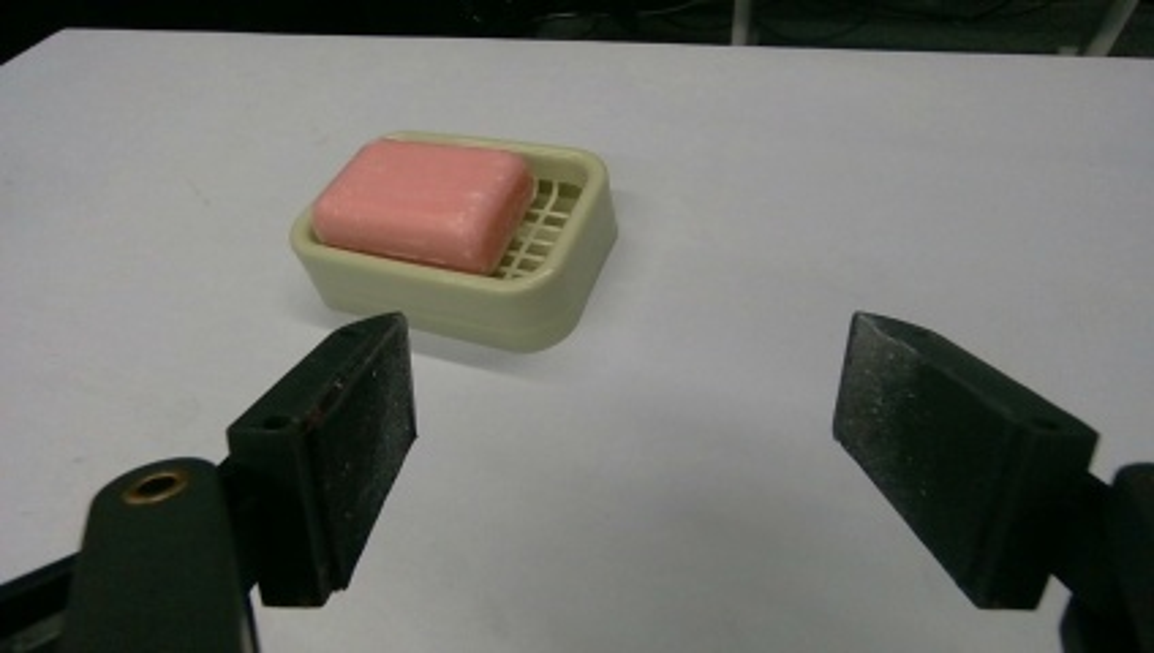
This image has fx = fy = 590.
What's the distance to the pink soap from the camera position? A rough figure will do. Seen from the camera, the pink soap lies at a depth of 22 centimetres.
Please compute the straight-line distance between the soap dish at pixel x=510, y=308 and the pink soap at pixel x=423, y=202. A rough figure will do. The estimated distance from the pink soap at pixel x=423, y=202 to the soap dish at pixel x=510, y=308 is 5 centimetres.
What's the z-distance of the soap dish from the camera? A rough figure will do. The distance between the lens and the soap dish is 21 centimetres.
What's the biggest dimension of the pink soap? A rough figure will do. The estimate for the length of the pink soap is 8 centimetres.
